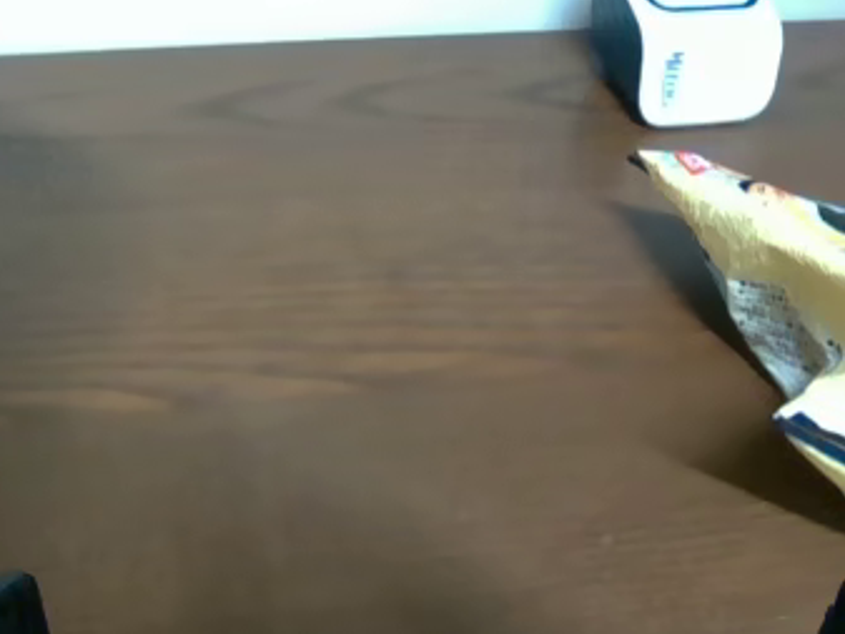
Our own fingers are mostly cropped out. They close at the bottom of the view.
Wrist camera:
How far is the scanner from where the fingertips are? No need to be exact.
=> 44 centimetres
